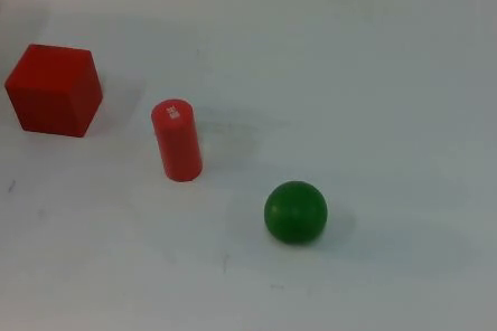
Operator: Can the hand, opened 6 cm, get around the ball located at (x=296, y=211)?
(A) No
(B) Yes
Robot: (B) Yes
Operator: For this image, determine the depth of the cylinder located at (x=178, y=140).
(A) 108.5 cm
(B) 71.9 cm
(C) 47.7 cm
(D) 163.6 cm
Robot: (C) 47.7 cm
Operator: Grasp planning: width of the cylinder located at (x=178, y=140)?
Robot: 2.8 cm
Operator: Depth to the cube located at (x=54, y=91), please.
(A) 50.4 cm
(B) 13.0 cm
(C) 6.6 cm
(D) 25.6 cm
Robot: (A) 50.4 cm
